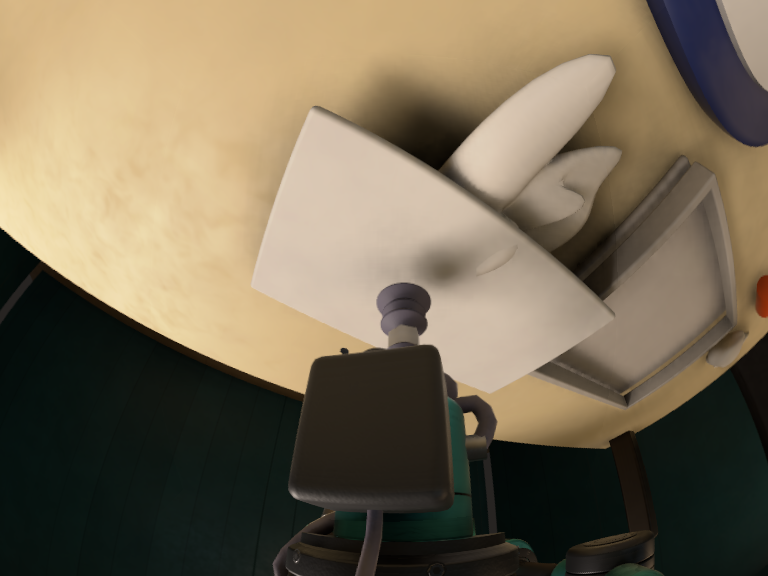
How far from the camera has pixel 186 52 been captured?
9.4 centimetres

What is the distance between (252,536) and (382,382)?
7.014ft

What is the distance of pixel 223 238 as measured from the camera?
0.573ft

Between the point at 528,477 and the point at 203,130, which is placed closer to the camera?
the point at 203,130

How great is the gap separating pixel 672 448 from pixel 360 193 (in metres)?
2.370

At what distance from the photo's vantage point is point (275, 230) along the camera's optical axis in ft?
0.460

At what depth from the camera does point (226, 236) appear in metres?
0.174

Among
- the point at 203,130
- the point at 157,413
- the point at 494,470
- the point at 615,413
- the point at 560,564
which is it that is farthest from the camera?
the point at 494,470

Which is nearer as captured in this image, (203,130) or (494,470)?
(203,130)

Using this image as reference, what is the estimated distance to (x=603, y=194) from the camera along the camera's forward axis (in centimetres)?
14.1

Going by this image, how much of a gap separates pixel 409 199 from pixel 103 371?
240.9cm

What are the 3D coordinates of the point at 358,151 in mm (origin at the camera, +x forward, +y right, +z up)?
(107, -10, 53)

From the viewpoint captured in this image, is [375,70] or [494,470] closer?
[375,70]

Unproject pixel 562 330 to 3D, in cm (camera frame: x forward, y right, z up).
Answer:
(15.8, 10.9, -2.6)

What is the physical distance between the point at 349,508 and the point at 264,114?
160 millimetres

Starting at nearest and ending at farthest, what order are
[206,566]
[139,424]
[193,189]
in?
[193,189] < [206,566] < [139,424]

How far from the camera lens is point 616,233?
15.2 centimetres

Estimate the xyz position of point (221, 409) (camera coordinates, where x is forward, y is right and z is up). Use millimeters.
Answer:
(1762, -1146, -856)

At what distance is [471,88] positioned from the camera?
0.113 metres

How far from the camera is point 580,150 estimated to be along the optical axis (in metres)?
0.108

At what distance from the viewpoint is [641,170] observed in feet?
0.410

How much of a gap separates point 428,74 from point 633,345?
12.24 inches

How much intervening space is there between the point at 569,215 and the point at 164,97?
226 millimetres
